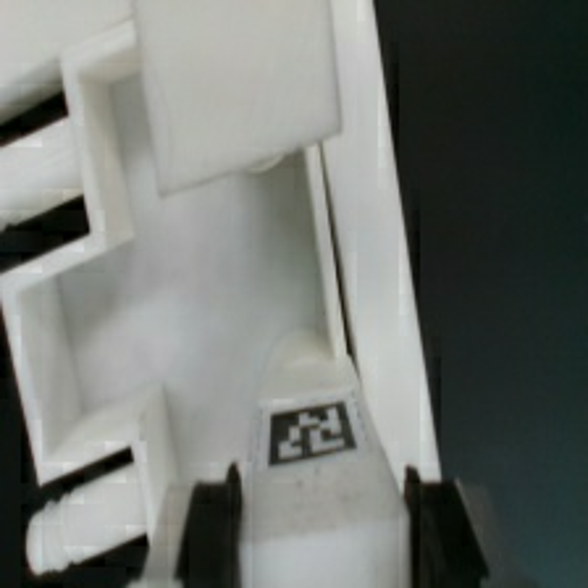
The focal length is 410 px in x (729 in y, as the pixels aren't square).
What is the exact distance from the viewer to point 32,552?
0.490ft

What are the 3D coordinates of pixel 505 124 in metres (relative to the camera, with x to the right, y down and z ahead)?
(0.077, -0.034, 0.155)

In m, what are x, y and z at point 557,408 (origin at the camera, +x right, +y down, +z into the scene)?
(0.104, 0.027, 0.167)

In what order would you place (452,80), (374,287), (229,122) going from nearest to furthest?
1. (229,122)
2. (374,287)
3. (452,80)

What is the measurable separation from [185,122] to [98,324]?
4.31 inches

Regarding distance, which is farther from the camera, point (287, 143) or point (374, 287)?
point (374, 287)

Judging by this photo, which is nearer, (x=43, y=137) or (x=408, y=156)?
(x=43, y=137)

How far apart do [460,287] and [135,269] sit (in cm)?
12.4

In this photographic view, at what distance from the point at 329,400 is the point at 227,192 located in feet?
0.239

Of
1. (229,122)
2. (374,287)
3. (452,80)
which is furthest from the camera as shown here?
(452,80)

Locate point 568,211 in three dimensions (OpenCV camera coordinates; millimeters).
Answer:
(103, -17, 159)

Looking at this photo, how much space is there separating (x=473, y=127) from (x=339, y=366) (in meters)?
0.074

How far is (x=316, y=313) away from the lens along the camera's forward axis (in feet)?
0.523

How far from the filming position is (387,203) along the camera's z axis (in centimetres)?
12.9

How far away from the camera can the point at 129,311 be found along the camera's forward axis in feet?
0.518

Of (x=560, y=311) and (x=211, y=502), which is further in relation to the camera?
(x=560, y=311)

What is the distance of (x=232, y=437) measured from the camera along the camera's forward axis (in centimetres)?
16.4

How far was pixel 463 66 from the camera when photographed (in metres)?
0.152

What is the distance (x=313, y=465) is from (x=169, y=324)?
0.094m

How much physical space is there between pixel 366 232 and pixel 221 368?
0.066m

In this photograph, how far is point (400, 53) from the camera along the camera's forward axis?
5.95 inches

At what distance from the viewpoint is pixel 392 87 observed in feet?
0.500

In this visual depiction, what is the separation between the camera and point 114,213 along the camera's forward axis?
139 mm
